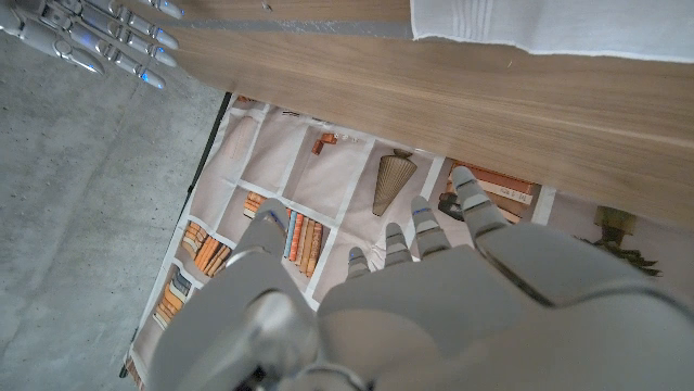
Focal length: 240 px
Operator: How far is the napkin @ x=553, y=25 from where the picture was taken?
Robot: 171 mm
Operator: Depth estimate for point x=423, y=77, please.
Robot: 286 mm
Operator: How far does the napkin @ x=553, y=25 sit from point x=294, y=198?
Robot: 511 mm
